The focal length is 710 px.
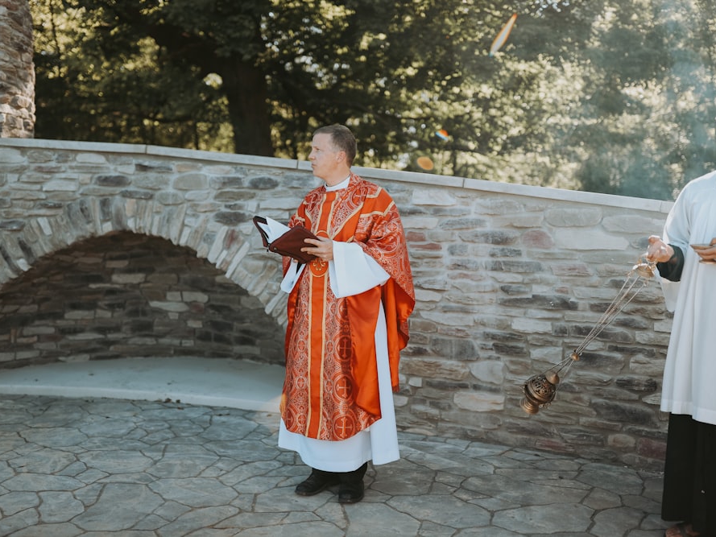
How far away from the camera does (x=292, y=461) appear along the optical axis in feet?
13.1

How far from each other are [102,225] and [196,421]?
5.16 ft

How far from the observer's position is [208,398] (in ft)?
17.0

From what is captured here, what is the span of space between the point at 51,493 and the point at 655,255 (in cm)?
295

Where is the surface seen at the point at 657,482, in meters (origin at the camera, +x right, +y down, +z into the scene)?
(1.60, 1.14, 3.79)

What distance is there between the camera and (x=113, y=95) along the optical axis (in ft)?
30.5

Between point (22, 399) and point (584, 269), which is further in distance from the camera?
point (22, 399)

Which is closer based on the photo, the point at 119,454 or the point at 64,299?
the point at 119,454

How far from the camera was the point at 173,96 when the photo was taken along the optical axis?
340 inches

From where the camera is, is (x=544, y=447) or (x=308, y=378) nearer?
(x=308, y=378)

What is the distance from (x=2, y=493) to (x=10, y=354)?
106 inches

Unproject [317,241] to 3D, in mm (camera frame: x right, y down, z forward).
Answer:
(-180, -119, 3192)

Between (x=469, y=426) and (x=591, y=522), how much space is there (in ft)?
4.20

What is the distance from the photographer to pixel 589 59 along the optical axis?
28.9 ft

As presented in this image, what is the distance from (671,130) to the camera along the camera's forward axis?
30.0 feet

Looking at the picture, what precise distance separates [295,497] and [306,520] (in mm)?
280

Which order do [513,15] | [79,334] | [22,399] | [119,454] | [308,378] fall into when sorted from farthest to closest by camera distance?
[513,15]
[79,334]
[22,399]
[119,454]
[308,378]

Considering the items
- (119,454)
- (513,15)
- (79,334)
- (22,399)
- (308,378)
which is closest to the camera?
(308,378)

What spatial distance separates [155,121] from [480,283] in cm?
664

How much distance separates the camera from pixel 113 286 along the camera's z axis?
6226mm

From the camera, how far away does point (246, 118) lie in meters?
8.98

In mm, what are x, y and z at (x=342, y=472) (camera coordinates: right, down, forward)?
(-72, 965, 3379)

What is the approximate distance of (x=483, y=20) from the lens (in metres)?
8.77
